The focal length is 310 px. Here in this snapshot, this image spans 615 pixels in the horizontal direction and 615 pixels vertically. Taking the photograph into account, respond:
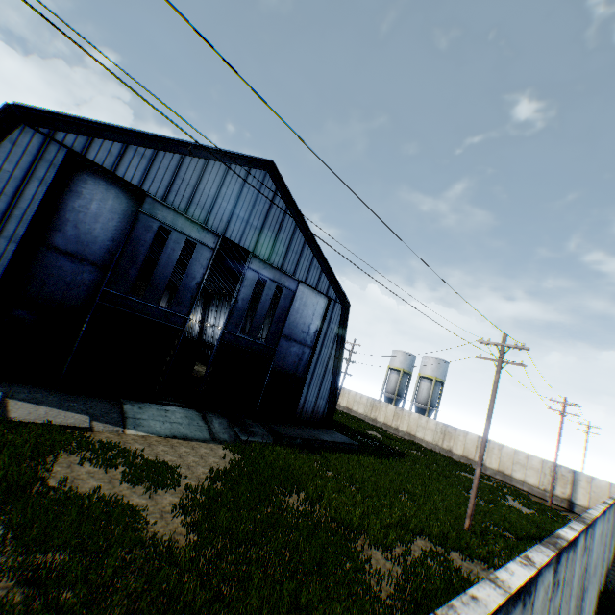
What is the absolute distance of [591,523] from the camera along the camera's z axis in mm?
7625

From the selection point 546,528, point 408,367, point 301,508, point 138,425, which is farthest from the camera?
point 408,367

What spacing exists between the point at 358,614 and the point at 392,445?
91.9 feet

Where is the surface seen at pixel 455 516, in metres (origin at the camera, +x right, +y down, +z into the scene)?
(7.65, 10.77, 15.85)

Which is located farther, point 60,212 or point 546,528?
point 546,528

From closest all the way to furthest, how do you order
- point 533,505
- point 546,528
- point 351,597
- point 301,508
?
point 351,597 → point 301,508 → point 546,528 → point 533,505

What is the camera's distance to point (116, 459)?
1069 centimetres

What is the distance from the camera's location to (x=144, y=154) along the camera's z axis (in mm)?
16219

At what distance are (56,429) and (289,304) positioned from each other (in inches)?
587

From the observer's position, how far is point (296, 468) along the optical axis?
1492cm

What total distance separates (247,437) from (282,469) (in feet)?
13.3

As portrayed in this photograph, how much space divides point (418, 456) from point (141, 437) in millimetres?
25747

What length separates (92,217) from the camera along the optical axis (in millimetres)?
15352

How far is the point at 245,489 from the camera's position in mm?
11602

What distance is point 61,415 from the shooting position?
1246cm

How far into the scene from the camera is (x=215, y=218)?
19016 millimetres

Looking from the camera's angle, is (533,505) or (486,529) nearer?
(486,529)

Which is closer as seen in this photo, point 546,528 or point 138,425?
point 138,425

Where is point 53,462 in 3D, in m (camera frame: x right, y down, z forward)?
(-7.90, 4.83, 9.56)

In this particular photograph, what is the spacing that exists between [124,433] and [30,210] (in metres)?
10.6

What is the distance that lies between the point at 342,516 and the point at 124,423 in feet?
34.0

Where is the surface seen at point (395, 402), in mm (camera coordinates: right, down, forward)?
(14824, 15958, 51844)

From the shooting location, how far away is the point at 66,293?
1489 cm
